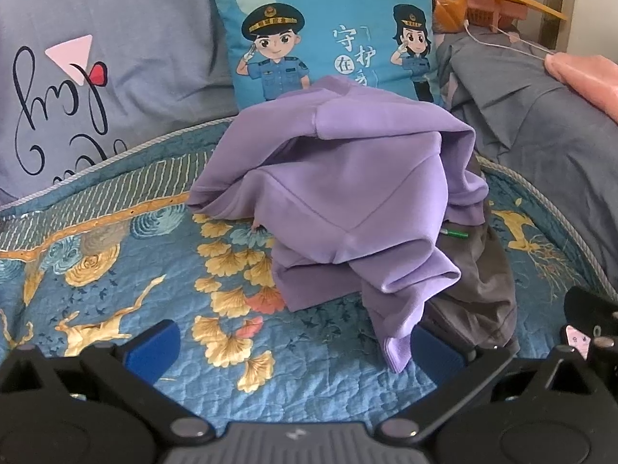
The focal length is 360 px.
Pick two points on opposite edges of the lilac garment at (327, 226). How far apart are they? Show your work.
Actual span ≈ 24.5 cm
Edge pixels: (284, 299), (406, 98)
Span in pixels = √((406 − 284)² + (299 − 98)²) = 235 px
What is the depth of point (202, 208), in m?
0.452
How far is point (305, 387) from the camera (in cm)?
31.1
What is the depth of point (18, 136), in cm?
56.1
